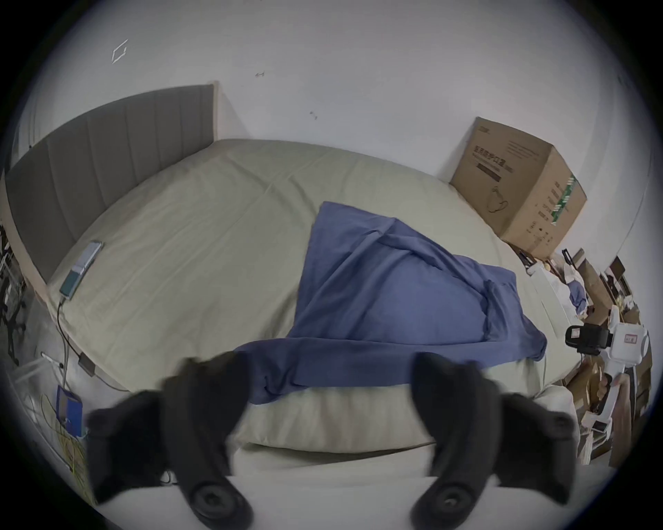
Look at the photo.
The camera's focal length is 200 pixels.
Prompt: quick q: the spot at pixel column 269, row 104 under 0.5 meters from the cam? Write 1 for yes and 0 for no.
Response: 0

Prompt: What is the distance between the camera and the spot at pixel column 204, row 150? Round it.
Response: Roughly 0.74 meters

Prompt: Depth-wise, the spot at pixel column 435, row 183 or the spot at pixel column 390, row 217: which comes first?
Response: The spot at pixel column 390, row 217

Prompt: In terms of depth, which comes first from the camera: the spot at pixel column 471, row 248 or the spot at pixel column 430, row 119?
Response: The spot at pixel column 471, row 248

